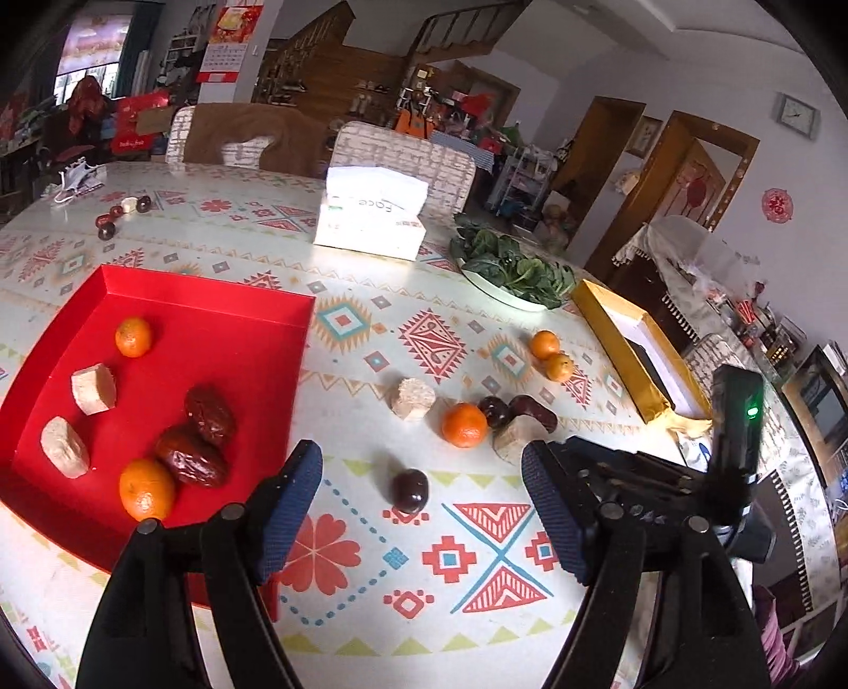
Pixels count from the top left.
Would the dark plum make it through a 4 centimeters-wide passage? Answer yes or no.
Yes.
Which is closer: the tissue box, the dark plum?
The dark plum.
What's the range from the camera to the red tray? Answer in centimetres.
22.5 centimeters.
